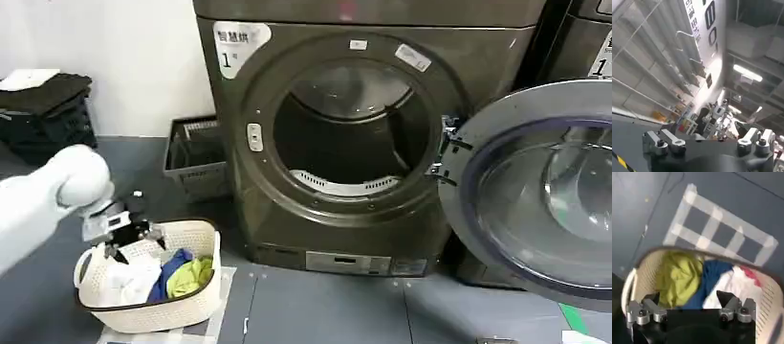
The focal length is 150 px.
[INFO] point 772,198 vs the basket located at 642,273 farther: Point 772,198
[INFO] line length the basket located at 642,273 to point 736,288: 311mm
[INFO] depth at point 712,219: 573mm
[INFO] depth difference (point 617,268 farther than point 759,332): 148mm
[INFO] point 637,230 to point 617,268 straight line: 180mm
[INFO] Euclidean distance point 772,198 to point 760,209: 52mm
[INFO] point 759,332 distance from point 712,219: 392mm
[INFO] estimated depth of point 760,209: 570mm
